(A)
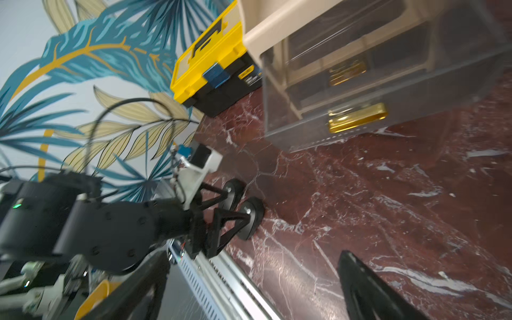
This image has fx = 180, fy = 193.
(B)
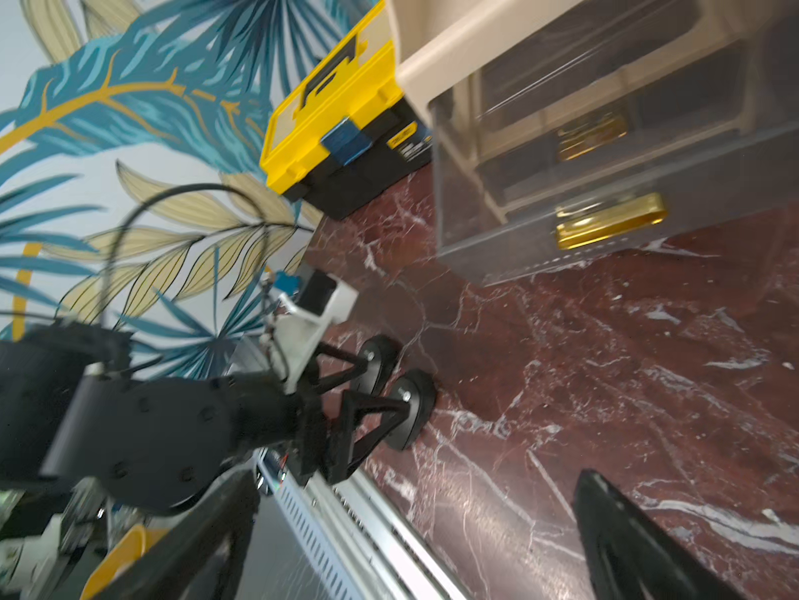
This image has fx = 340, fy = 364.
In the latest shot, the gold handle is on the right.
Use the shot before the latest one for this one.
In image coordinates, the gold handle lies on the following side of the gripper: right.
